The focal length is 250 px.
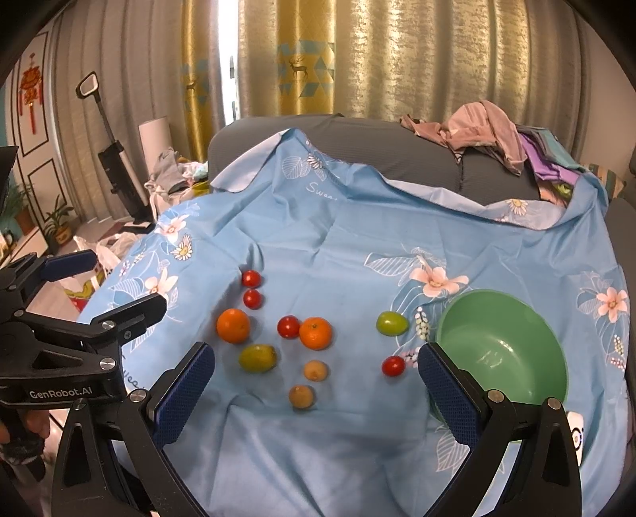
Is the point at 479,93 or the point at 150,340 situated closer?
the point at 150,340

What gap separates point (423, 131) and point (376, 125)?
0.449ft

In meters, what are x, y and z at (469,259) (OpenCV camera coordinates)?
(0.310, -0.026, 0.428)

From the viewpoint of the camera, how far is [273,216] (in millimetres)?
539

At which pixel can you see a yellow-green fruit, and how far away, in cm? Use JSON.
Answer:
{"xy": [257, 358], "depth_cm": 26.3}

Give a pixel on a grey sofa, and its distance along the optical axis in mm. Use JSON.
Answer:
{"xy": [358, 143], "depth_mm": 578}

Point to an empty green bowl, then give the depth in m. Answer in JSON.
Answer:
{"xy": [503, 354], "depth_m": 0.263}

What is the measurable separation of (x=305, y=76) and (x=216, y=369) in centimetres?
107.0

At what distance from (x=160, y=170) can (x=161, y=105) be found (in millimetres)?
669

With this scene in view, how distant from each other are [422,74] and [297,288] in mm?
997

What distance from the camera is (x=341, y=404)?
0.246 m

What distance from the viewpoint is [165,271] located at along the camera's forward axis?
39.8 centimetres

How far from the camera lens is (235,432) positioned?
0.199 meters

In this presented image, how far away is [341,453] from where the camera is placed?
191 mm

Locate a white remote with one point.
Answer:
(574, 434)

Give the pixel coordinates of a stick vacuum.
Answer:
(115, 159)

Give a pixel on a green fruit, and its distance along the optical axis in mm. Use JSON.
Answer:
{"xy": [392, 323], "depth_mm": 304}

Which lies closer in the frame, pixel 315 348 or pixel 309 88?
pixel 315 348

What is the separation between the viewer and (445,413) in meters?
0.074

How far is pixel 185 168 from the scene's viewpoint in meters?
0.701

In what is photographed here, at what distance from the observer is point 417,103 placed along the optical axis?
78.0 cm

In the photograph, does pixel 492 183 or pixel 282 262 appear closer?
pixel 282 262

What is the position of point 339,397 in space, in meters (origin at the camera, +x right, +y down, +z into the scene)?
(0.026, 0.143, 0.252)
